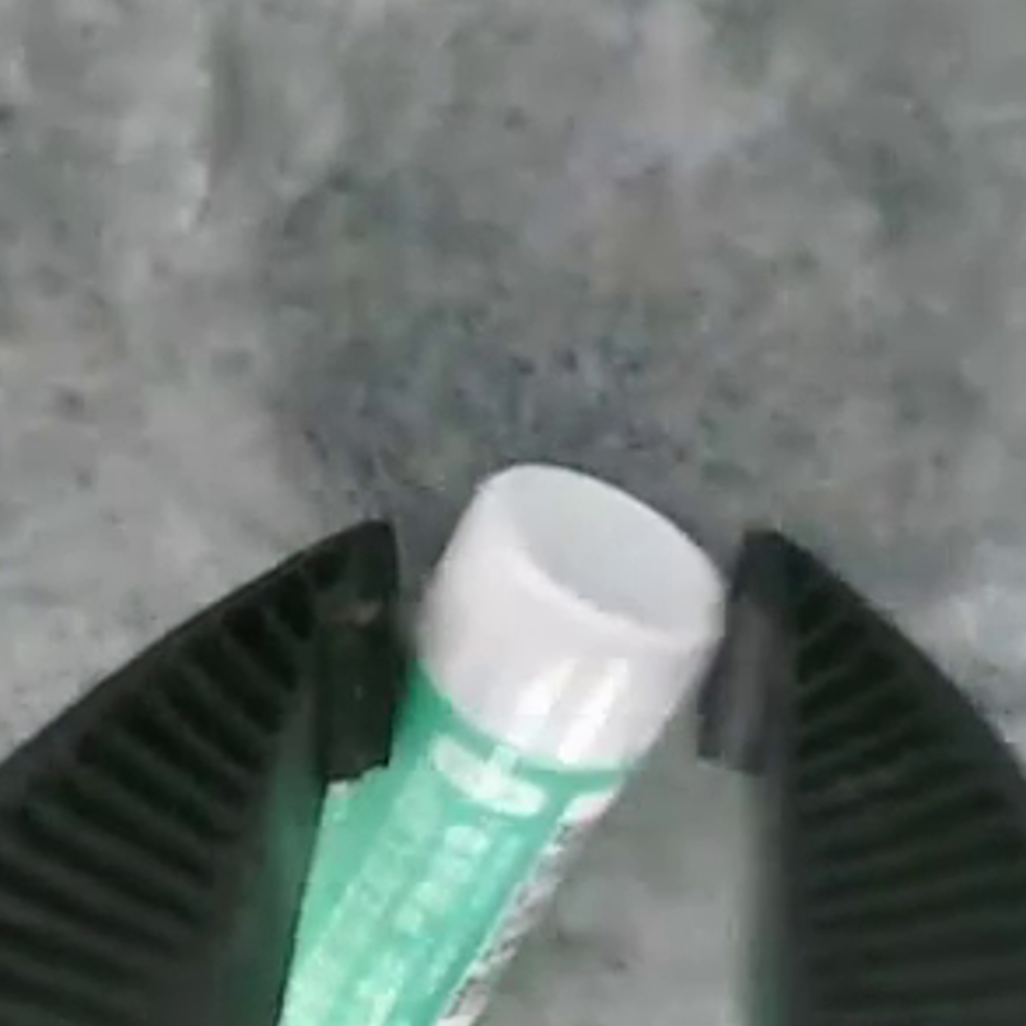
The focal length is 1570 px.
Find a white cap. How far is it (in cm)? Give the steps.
Location: (537, 691)
Opposite edges: (442, 556), (695, 683)
Size in pixels = √((695 − 442)² + (683 − 556)²) = 283 px
Actual size ≈ 2.2 cm
Distance from the camera = focal length × actual size ÷ size in pixels = 1570 × 2.2 ÷ 283 = 12.2 cm
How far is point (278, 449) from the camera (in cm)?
12.7
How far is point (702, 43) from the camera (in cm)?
11.3
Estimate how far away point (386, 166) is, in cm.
11.8
